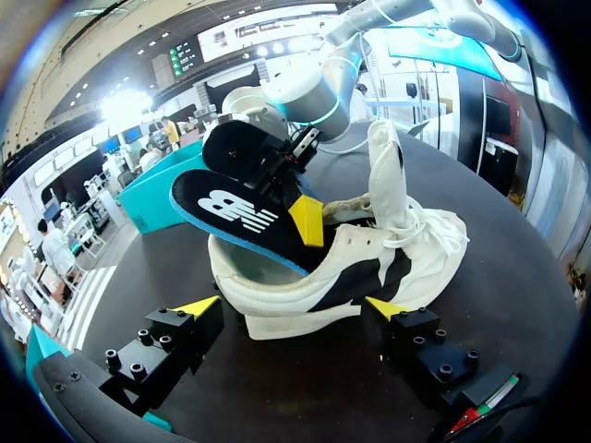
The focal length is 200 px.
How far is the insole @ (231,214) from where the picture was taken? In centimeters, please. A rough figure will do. 12 cm
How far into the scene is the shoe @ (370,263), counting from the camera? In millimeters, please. 136 mm
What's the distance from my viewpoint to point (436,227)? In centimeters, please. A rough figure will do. 15 cm
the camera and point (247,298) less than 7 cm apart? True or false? False
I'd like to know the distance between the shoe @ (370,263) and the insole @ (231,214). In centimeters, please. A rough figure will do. 10 cm
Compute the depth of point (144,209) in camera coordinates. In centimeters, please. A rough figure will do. 39 cm
